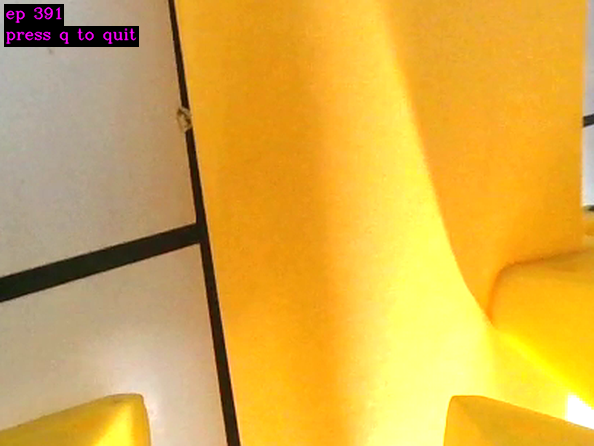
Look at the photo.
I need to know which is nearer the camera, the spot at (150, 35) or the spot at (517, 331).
spot at (150, 35)
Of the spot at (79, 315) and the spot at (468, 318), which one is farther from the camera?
spot at (468, 318)
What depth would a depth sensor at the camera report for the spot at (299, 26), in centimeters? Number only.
10.2
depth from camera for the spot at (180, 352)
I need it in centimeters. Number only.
10.8
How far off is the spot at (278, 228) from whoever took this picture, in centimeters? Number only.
11.1
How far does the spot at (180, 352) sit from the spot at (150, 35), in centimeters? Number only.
5.7
